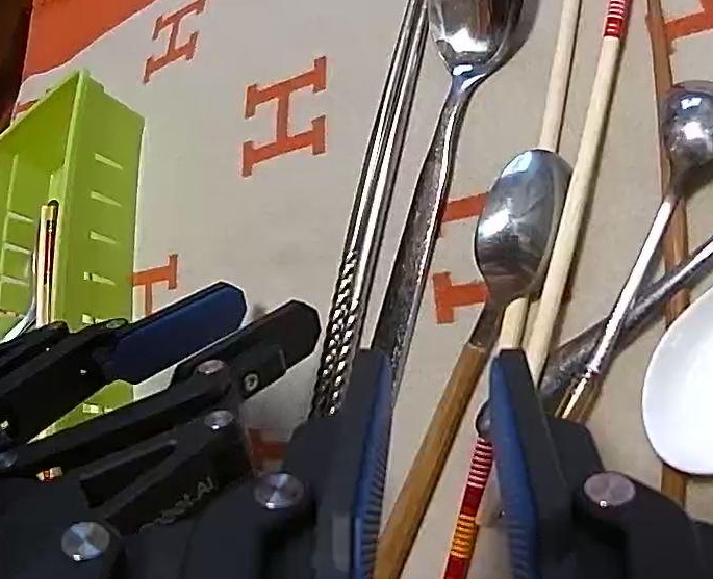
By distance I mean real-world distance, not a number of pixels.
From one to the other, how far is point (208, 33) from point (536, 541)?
303 millimetres

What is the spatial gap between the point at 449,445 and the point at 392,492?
0.090 ft

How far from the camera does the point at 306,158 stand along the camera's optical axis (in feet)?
0.820

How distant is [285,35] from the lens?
27.2 centimetres

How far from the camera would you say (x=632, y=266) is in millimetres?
169

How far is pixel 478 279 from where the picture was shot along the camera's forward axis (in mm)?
198

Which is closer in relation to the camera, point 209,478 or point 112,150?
point 209,478

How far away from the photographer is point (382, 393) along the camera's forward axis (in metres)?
0.113

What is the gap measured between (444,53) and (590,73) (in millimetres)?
52

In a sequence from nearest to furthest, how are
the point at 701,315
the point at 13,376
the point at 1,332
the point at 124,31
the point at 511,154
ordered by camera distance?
the point at 701,315
the point at 13,376
the point at 511,154
the point at 1,332
the point at 124,31

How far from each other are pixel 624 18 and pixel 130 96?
0.277 meters

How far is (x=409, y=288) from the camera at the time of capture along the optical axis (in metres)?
0.210

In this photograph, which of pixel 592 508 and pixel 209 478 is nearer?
pixel 592 508

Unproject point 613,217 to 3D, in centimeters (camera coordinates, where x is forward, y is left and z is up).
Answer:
(17.4, -7.5, 2.0)

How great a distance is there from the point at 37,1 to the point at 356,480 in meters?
0.510

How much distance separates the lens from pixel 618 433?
6.45 inches

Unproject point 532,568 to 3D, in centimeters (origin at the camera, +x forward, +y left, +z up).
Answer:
(7.5, -2.1, -3.7)

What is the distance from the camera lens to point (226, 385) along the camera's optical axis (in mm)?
164

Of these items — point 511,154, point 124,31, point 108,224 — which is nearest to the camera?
point 511,154

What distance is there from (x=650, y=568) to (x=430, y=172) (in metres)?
0.165

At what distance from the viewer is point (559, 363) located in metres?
0.172

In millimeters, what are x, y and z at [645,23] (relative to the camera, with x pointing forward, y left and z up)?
(175, -91, 84)

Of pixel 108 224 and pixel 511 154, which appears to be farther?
pixel 108 224
